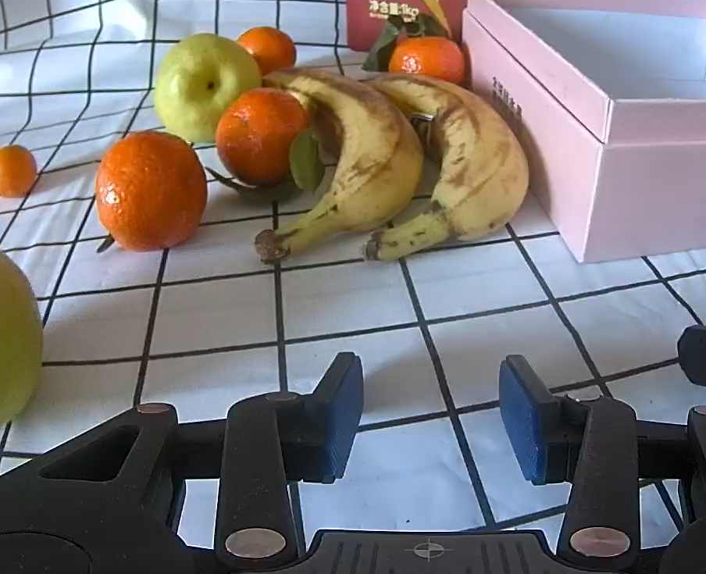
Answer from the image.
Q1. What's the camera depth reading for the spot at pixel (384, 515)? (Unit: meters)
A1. approx. 0.14 metres

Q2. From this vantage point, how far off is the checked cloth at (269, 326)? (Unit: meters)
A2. approx. 0.20 metres

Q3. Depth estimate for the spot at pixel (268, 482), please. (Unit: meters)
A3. approx. 0.08 metres

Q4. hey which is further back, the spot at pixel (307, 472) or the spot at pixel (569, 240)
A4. the spot at pixel (569, 240)

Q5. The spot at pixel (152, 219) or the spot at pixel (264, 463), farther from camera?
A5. the spot at pixel (152, 219)

